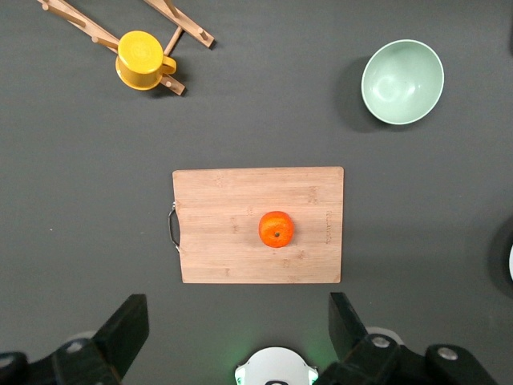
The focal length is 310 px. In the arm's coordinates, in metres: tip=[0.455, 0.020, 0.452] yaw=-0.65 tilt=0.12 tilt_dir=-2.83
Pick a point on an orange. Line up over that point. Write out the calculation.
Orange: pixel (276, 224)
Spot straight below the gripper: (269, 185)
Error right in the picture ≈ 0.015 m
Error up in the picture ≈ -0.065 m
Picture right, in the arm's axes = (cos(yaw), sin(yaw)) = (cos(-0.65), sin(-0.65)) = (0.796, -0.605)
Picture up, in the arm's axes = (-sin(yaw), cos(yaw)) = (0.605, 0.796)
Move = error right × picture right + error up × picture up = 0.015 × (0.796, -0.605) + (-0.065) × (0.605, 0.796) = (-0.027, -0.061) m
New position = tip + move = (0.455, 0.020) + (-0.027, -0.061) = (0.428, -0.041) m
Length of the move = √((-0.027)² + (-0.061)²) = 0.067 m
Already lined up (within 0.02 m)? 0.067 ≥ 0.02, so no
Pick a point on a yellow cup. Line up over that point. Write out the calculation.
Yellow cup: pixel (141, 60)
Spot straight below the gripper: (269, 185)
Error right in the picture ≈ -0.191 m
Error up in the picture ≈ 0.213 m
Picture right, in the arm's axes = (cos(yaw), sin(yaw)) = (cos(-0.65), sin(-0.65)) = (0.796, -0.605)
Picture up, in the arm's axes = (-sin(yaw), cos(yaw)) = (0.605, 0.796)
Move = error right × picture right + error up × picture up = -0.191 × (0.796, -0.605) + 0.213 × (0.605, 0.796) = (-0.023, 0.285) m
New position = tip + move = (0.455, 0.020) + (-0.023, 0.285) = (0.432, 0.305) m
Length of the move = √((-0.023)² + 0.285²) = 0.286 m
Already lined up (within 0.02 m)? 0.286 ≥ 0.02, so no
